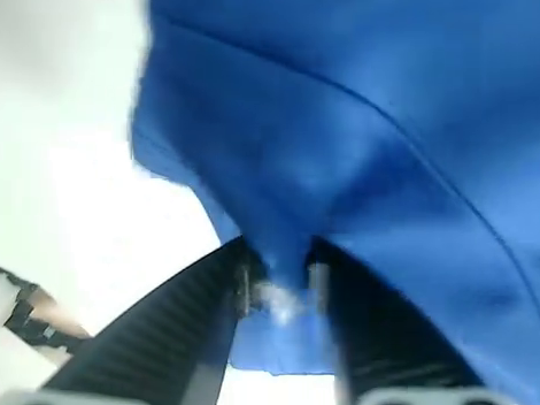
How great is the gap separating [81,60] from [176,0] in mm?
34

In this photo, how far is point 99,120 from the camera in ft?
0.446

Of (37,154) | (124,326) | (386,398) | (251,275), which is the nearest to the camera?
(386,398)

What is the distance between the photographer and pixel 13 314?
220 millimetres

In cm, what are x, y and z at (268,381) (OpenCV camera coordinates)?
(-0.1, 6.4, 18.9)

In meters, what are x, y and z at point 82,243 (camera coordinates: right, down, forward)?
(-0.063, 0.014, 0.177)

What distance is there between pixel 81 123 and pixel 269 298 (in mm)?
68

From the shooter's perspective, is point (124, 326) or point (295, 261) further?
point (295, 261)

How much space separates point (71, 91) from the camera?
0.436 ft

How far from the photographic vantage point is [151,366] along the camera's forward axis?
0.090m

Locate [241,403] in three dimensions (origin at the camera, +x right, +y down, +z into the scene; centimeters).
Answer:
(-1.1, 7.8, 20.8)

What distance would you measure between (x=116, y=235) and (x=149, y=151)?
0.043 metres

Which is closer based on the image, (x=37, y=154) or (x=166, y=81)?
(x=166, y=81)

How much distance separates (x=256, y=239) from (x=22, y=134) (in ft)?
0.251

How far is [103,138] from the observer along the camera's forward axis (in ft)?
0.460

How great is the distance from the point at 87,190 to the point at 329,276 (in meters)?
0.081

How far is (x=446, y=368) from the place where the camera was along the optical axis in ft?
0.282

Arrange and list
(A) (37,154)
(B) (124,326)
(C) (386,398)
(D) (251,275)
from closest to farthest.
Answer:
(C) (386,398) → (B) (124,326) → (D) (251,275) → (A) (37,154)

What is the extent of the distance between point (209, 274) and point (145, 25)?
0.184ft

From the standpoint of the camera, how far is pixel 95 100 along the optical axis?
132mm

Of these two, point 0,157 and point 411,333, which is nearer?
point 411,333

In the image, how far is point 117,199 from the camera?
0.155 metres

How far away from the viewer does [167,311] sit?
10.4cm
